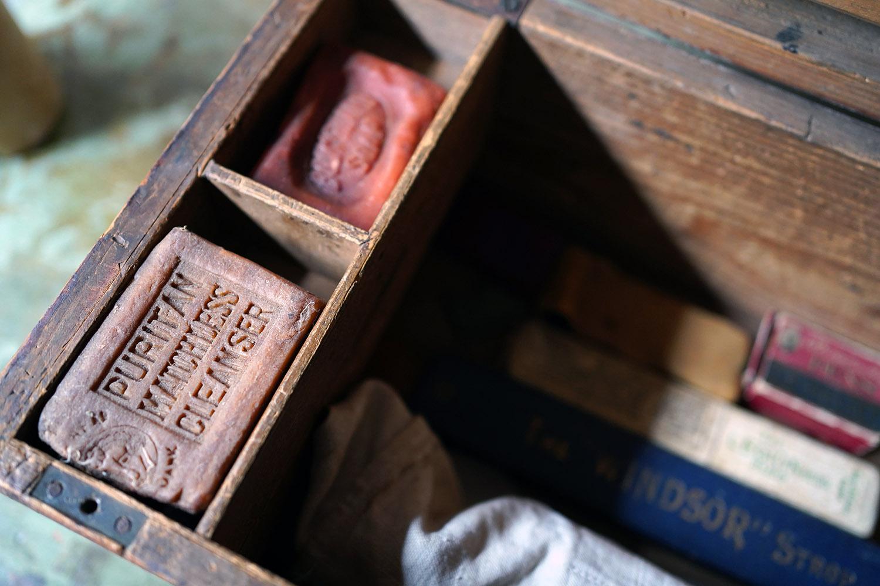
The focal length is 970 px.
longest side of the metal bracket at 88,506 ... 4 centimeters
farther item, the wooden divider at 292,222 vs the metal bracket at 88,506 ... the wooden divider
the soap with embossed logo at 179,371 longest visible dimension ... 9 centimeters
physical length of the wooden divider at 292,222 ... 7 centimeters
